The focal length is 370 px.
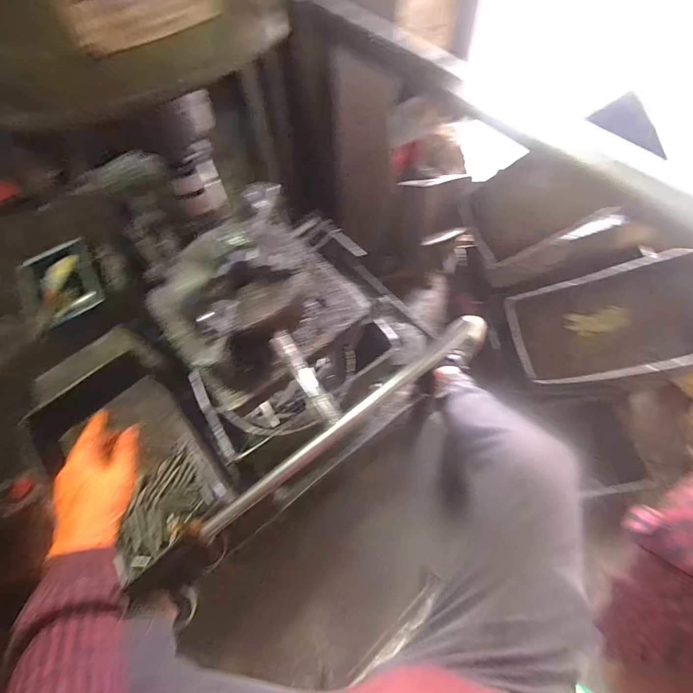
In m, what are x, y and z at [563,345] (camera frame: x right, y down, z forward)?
(0.836, -0.005, 1.426)

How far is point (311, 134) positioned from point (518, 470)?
1.26 metres

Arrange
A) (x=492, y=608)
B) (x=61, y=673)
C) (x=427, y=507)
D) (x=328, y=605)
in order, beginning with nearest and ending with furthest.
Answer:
(x=61, y=673) → (x=492, y=608) → (x=328, y=605) → (x=427, y=507)

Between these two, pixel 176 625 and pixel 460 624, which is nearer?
pixel 460 624

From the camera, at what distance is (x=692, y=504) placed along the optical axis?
9.32 inches

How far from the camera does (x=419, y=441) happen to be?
144.2 cm

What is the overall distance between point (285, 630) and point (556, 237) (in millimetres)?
1611

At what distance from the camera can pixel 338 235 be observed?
1.09 metres

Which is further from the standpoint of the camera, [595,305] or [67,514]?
[595,305]

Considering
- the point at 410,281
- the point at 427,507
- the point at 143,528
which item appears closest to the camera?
the point at 143,528

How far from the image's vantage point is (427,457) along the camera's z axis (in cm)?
141.3

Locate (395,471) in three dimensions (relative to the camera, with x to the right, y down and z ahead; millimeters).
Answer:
(187, 481, 1423)

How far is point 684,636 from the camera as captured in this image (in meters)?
0.25

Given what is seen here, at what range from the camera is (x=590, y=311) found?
1349 mm

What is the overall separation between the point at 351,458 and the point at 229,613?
0.61 metres

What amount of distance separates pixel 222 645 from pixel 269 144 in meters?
1.61

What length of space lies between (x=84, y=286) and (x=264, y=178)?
886mm

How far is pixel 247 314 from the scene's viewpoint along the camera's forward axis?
511 millimetres

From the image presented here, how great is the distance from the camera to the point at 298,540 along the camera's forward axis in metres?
1.31

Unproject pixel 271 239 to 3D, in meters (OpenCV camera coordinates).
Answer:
(-0.120, -0.170, 0.588)

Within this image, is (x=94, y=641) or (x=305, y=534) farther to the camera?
(x=305, y=534)

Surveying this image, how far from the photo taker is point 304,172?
1383 mm

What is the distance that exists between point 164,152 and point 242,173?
1.04 meters
